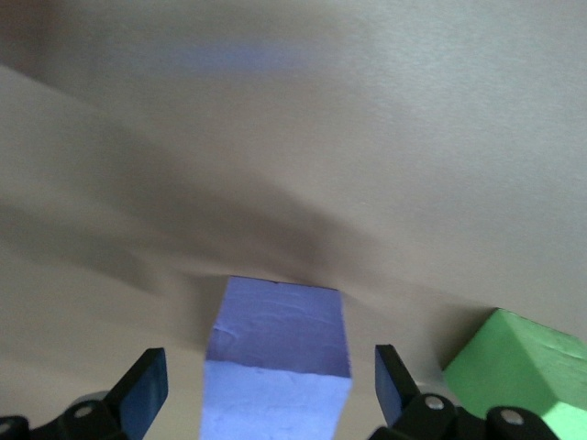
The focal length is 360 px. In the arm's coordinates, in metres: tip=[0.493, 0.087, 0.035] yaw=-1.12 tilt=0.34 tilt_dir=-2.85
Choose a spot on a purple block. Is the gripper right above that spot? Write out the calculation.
Purple block: at (275, 353)
Spot straight below the gripper: (272, 350)
Offset right in the image ≈ 0.003 m
Offset up in the image ≈ 0.013 m
Image right, in the arm's axes = (cos(yaw), sin(yaw)) = (cos(-1.12), sin(-1.12)) = (0.436, -0.900)
Image up, in the arm's axes = (-sin(yaw), cos(yaw)) = (0.900, 0.436)
Move = offset right · image right + offset up · image up = 0.003 · (0.436, -0.900) + 0.013 · (0.900, 0.436) = (0.013, 0.003) m
Target = tip + move = (0.493, 0.087) + (0.013, 0.003) = (0.506, 0.090) m
Distance to move = √(0.013² + 0.003²) = 0.013 m
Lined up (within 0.02 m)? 0.013 < 0.02, so yes
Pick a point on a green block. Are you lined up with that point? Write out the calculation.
Green block: at (519, 367)
Spot straight below the gripper: (272, 350)
Offset right in the image ≈ 0.117 m
Offset up in the image ≈ -0.010 m
Image right, in the arm's axes = (cos(yaw), sin(yaw)) = (cos(-1.12), sin(-1.12)) = (0.436, -0.900)
Image up, in the arm's axes = (-sin(yaw), cos(yaw)) = (0.900, 0.436)
Move = offset right · image right + offset up · image up = 0.117 · (0.436, -0.900) + (-0.010) · (0.900, 0.436) = (0.042, -0.110) m
Target = tip + move = (0.493, 0.087) + (0.042, -0.110) = (0.535, -0.023) m
Distance to move = √(0.042² + (-0.110)²) = 0.118 m
Lined up (within 0.02 m)? 0.118 ≥ 0.02, so no
